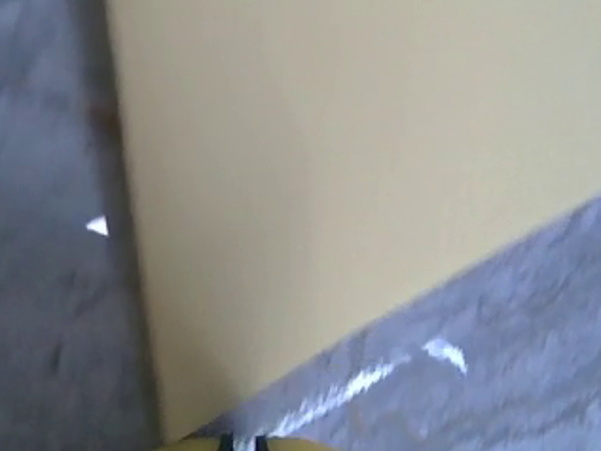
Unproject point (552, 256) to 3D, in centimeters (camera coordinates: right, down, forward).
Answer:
(4.4, 0.5, 13.5)

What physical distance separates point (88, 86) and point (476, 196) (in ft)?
0.219

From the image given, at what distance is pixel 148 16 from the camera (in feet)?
0.227

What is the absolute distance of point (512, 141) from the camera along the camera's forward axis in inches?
4.60

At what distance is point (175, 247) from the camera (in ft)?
0.262

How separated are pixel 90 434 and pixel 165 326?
0.014m

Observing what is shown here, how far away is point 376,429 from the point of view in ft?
0.378

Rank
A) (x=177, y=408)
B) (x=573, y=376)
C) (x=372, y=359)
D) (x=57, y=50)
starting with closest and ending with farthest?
1. (x=57, y=50)
2. (x=177, y=408)
3. (x=372, y=359)
4. (x=573, y=376)

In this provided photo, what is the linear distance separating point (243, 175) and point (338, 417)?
1.69 inches

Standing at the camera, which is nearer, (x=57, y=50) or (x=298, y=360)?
(x=57, y=50)

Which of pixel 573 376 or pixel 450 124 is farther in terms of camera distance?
pixel 573 376

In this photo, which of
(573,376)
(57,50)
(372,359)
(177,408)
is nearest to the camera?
(57,50)

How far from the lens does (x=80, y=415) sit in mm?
78

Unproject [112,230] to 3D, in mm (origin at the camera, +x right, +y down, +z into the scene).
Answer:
(-19, 0, 74)

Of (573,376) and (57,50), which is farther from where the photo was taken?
(573,376)

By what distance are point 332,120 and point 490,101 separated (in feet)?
0.103

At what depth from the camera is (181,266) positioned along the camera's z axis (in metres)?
0.081

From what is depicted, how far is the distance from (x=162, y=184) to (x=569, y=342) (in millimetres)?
103

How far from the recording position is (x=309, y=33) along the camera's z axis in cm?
8.3

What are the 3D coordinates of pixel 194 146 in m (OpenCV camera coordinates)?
(-0.011, -0.008, 0.077)

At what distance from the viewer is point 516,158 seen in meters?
0.119

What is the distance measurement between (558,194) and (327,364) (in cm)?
5.4

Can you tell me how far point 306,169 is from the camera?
3.52 inches
